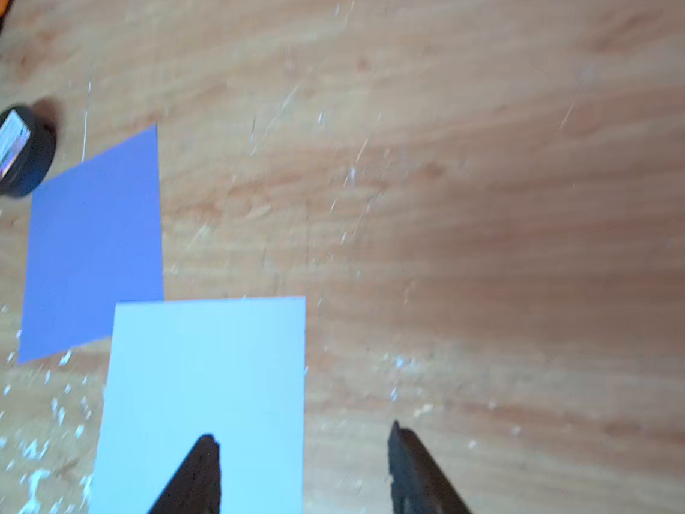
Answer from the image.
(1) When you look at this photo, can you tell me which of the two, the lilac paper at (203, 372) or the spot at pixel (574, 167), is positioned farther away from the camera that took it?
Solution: lilac paper at (203, 372)
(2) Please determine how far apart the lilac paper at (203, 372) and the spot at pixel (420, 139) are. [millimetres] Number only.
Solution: 182
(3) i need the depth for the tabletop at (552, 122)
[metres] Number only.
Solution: 0.209
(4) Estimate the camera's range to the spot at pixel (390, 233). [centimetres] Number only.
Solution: 22.4
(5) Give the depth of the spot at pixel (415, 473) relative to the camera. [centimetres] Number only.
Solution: 8.3
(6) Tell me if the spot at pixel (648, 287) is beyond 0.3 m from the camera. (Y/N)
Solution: N
